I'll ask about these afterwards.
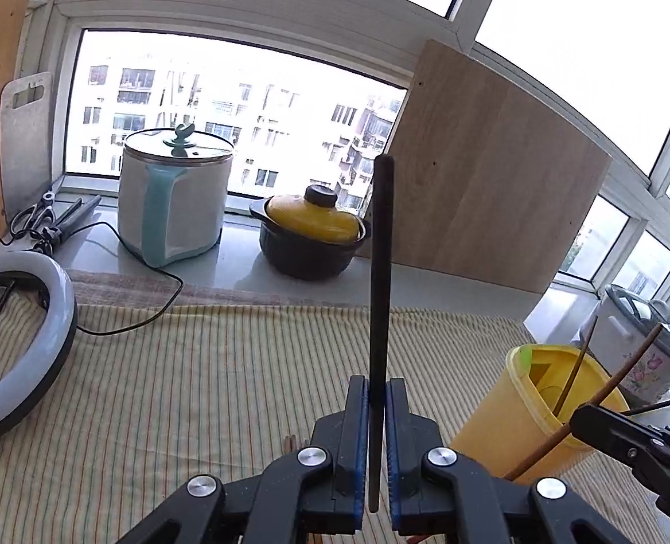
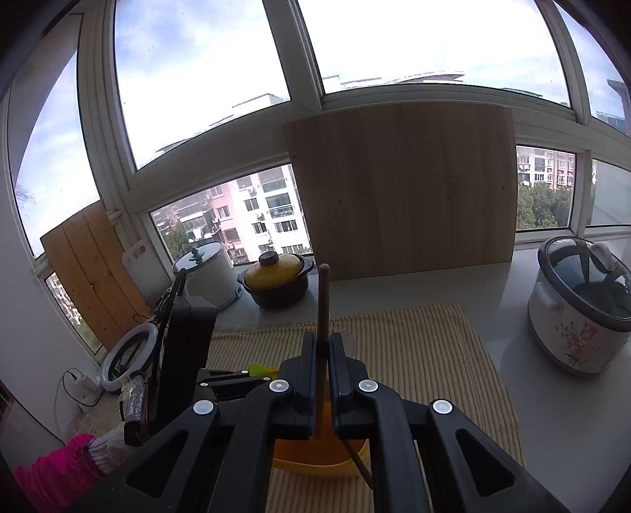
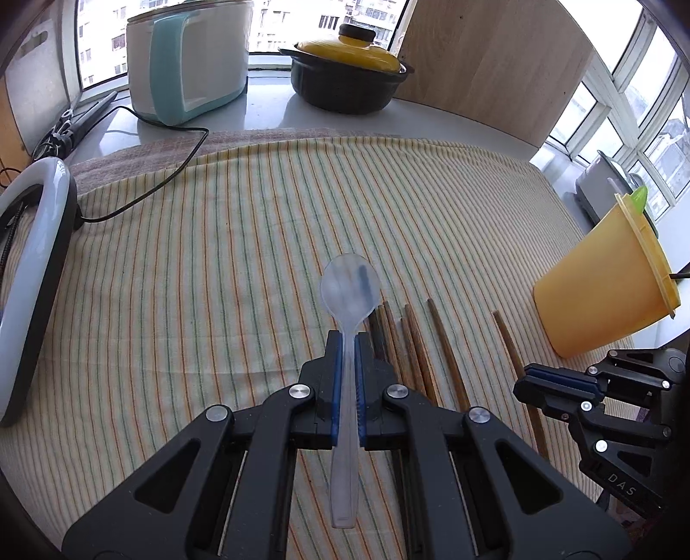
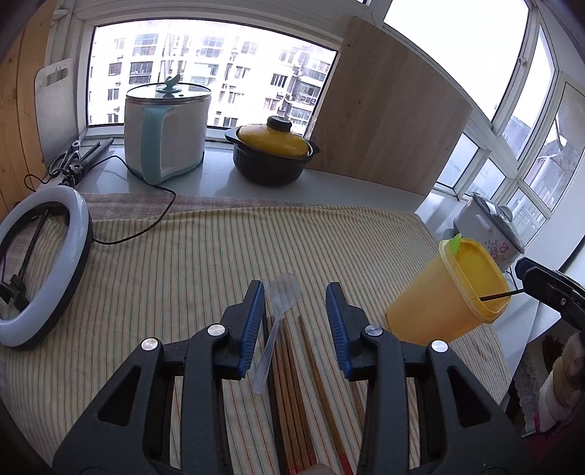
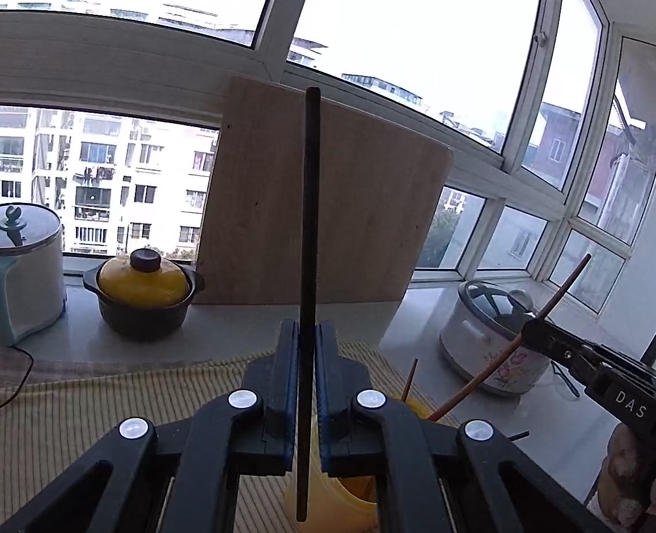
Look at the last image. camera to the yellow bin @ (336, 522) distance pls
Roughly 248 mm.
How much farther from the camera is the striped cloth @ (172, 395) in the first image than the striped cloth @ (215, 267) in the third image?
133 mm.
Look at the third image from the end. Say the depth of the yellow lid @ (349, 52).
Roughly 240 mm.
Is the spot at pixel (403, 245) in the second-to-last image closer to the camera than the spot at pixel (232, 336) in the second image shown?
Yes.
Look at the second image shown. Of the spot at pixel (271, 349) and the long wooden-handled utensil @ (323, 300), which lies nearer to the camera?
The long wooden-handled utensil @ (323, 300).
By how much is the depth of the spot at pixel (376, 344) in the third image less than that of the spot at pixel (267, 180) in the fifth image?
430 mm.
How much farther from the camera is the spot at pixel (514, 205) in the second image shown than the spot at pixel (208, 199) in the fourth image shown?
107 mm.
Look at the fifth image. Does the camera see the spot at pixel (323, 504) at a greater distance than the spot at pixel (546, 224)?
No.
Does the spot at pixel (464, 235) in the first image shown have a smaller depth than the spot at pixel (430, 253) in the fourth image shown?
No.
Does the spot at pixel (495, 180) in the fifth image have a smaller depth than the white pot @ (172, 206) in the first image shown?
No.
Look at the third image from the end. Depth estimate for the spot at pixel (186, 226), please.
Roughly 163 mm.
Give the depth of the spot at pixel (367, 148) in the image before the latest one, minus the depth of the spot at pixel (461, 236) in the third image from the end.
329 mm.
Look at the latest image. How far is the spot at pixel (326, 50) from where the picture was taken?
Roughly 620 mm.
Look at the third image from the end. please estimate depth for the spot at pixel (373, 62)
Roughly 250 mm.
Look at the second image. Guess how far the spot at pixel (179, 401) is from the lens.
Roughly 120 mm.
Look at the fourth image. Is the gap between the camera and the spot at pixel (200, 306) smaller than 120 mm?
No.
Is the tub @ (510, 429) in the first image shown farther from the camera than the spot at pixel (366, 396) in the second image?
Yes.
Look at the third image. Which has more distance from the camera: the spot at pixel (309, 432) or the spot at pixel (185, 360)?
The spot at pixel (185, 360).
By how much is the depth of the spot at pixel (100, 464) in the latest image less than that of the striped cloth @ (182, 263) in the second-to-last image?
198 mm.
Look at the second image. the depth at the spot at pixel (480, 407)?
Roughly 260 mm.
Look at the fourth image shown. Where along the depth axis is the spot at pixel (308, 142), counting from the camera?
Roughly 459 mm.
